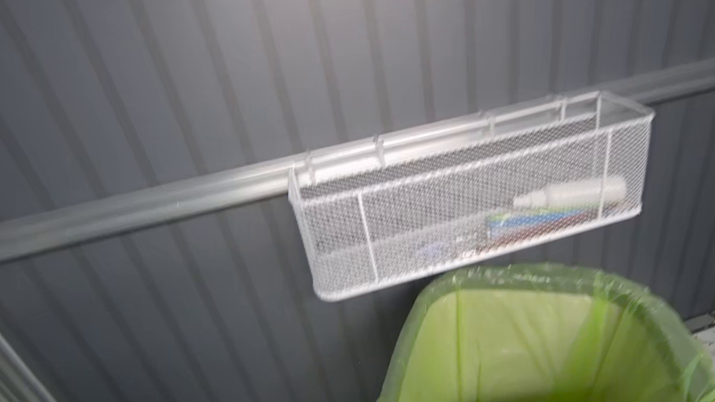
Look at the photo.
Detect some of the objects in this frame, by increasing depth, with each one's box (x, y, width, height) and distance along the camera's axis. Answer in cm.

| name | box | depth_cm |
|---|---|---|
| white wire mesh basket | [289, 93, 365, 208] | 35.8 |
| white plastic bottle | [513, 176, 114, 33] | 41.0 |

